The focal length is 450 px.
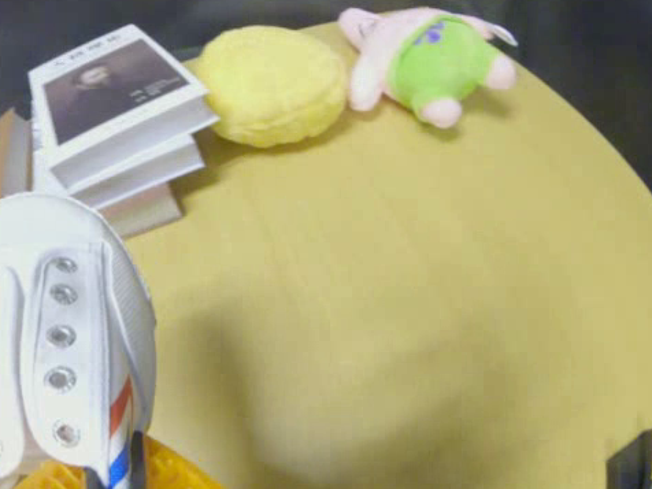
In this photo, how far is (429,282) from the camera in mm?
385

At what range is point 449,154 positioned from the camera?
47.6 cm

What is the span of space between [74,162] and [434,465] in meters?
0.423

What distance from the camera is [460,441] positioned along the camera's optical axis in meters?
0.311

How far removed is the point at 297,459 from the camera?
1.001ft

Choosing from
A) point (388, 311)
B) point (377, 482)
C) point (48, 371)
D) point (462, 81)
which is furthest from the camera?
point (462, 81)

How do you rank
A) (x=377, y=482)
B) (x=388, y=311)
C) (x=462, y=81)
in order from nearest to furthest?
(x=377, y=482), (x=388, y=311), (x=462, y=81)

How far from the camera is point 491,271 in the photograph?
15.31 inches

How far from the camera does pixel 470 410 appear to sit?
1.062 ft

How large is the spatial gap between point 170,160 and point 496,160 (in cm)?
34.8

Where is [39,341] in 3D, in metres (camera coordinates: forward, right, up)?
(0.113, -0.085, -0.035)

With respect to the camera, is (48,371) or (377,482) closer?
(48,371)

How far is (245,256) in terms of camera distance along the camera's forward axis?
407mm

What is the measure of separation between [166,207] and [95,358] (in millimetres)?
324

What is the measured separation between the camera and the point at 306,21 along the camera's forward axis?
755 millimetres

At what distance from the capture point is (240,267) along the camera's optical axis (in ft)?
1.312

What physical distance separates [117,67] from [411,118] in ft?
1.137

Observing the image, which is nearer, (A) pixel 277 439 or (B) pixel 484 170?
(A) pixel 277 439

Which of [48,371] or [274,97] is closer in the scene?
[48,371]

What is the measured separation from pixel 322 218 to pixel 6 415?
1.165 ft

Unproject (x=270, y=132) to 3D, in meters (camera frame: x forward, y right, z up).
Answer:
(0.446, -0.050, 0.130)

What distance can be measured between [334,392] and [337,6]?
745mm

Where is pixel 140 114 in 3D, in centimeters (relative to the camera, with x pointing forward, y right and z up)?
(37.3, -16.0, 14.1)
